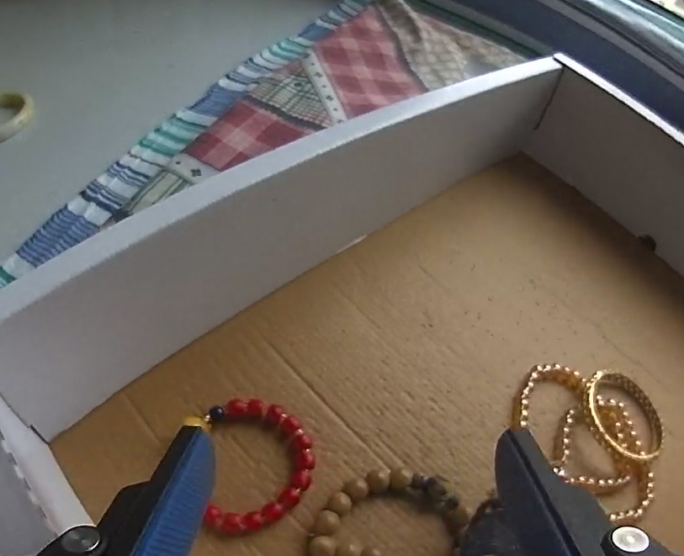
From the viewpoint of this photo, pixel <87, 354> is 20.7 cm away.
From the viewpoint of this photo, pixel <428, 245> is 34.8 cm away.
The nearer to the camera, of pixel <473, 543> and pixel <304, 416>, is pixel <473, 543>.
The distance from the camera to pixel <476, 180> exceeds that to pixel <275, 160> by 17.7 cm.
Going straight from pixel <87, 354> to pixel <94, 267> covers 5.0 cm.
